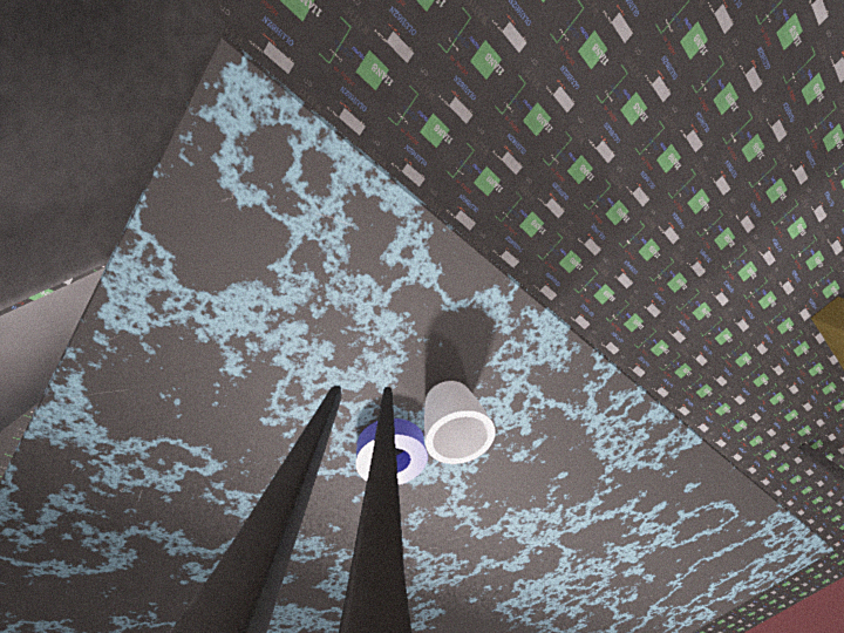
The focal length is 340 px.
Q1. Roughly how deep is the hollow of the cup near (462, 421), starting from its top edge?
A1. 0.035 metres

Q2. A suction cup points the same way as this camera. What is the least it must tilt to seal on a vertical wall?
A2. 62 deg

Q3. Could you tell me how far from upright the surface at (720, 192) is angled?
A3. 90 deg

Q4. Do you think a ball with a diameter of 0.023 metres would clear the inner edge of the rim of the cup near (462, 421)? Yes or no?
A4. yes

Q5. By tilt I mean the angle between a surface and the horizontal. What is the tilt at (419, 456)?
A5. 1 deg

